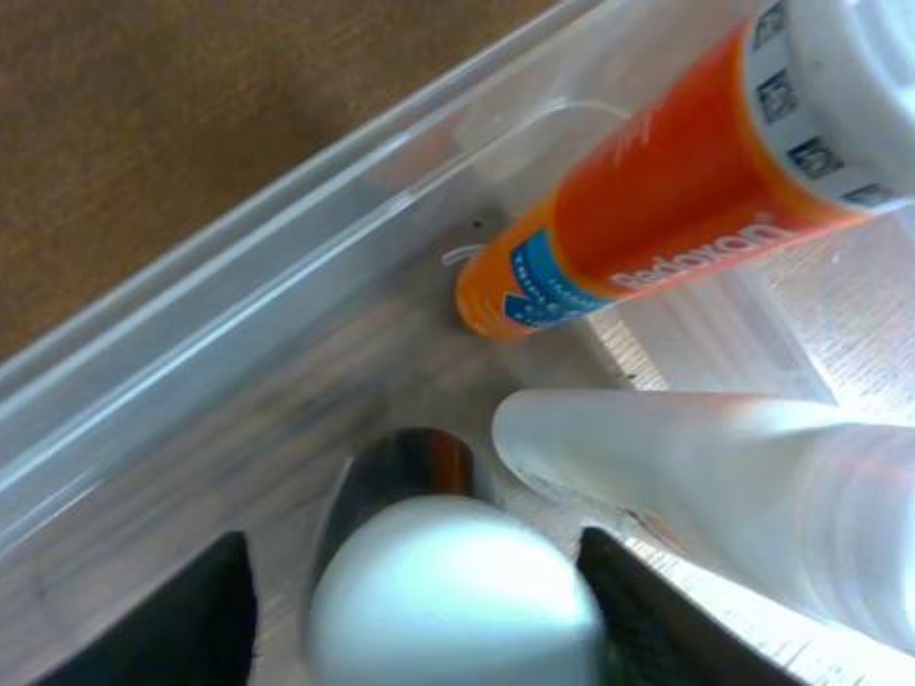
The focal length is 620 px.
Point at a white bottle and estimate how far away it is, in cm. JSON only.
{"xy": [860, 517], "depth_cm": 7.9}
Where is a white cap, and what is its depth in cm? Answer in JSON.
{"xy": [910, 65], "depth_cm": 5.0}
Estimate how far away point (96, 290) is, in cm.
17.3
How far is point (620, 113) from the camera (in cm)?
20.4
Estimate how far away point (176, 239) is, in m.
0.178
